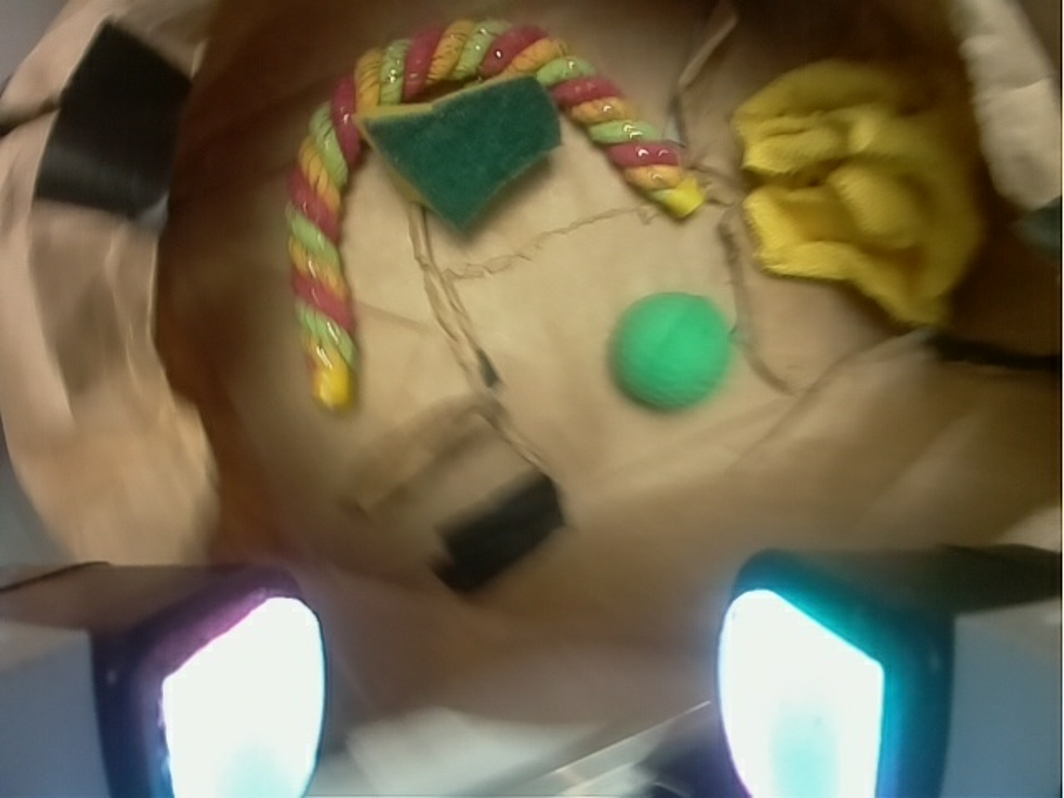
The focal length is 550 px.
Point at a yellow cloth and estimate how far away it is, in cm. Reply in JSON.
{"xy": [865, 208], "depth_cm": 16.7}
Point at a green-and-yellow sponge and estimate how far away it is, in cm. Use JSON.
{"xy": [467, 150], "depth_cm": 17.0}
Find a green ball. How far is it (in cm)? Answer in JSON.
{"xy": [670, 349], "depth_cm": 17.7}
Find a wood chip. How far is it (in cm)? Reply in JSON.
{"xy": [414, 461], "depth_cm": 18.6}
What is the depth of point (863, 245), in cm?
18.2
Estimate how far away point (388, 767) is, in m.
0.23
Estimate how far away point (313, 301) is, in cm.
18.7
